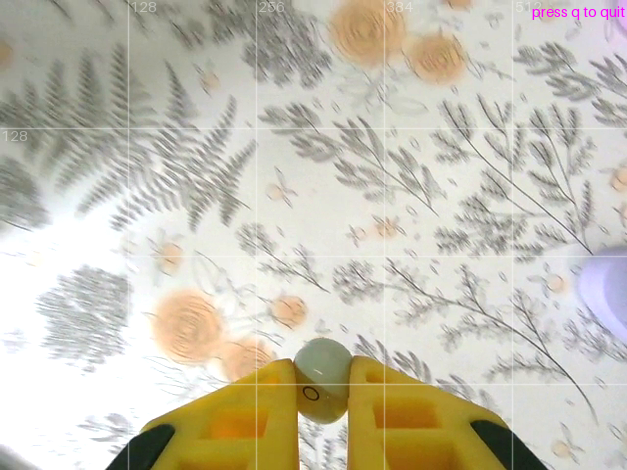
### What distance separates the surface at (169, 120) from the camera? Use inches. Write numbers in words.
eight inches

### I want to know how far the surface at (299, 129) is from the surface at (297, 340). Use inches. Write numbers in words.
five inches

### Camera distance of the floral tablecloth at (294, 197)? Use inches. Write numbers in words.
eight inches

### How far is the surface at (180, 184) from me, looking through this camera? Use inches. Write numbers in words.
eight inches

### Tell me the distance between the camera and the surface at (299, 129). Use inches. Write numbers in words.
eight inches

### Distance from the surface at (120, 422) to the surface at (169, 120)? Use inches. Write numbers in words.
seven inches

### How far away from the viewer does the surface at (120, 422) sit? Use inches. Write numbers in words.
eight inches

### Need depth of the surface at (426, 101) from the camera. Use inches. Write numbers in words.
eight inches

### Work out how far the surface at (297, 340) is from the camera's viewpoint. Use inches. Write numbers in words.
eight inches

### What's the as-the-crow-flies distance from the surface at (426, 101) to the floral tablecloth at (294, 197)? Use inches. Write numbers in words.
four inches

